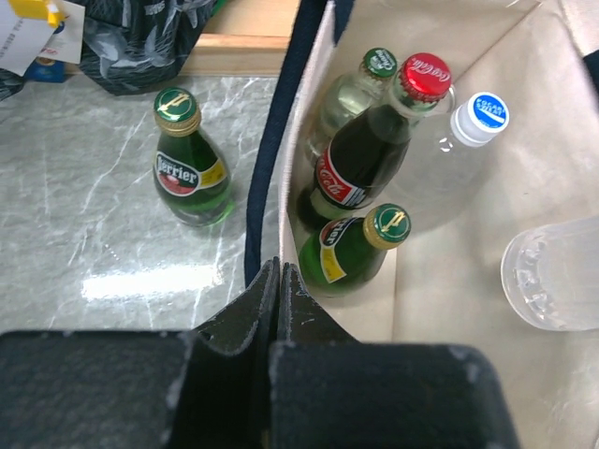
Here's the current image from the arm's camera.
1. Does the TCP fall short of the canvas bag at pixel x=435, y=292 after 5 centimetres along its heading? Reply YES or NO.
YES
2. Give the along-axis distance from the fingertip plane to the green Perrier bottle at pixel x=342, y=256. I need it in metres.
0.078
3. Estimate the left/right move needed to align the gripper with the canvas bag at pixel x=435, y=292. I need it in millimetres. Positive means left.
-136
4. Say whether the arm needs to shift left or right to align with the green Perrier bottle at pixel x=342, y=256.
right
